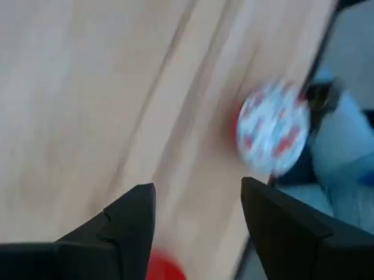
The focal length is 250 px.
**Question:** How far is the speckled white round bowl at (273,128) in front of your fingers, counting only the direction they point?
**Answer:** ~0.237 metres.

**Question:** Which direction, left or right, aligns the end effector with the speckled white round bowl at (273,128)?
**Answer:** Right.

